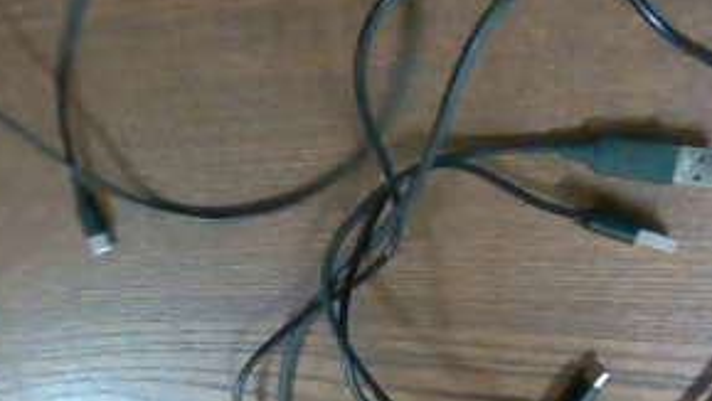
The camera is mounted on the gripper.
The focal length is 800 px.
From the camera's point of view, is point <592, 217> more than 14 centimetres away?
Yes
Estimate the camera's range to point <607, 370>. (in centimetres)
Close to 29.9 centimetres.
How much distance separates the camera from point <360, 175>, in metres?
Roughly 0.307 metres.
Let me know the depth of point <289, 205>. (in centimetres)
Somewhere near 31.7 centimetres.
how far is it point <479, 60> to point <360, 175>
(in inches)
Looks like 2.3 inches.
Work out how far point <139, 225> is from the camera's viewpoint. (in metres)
Point <139, 225> sits about 0.336 metres away.
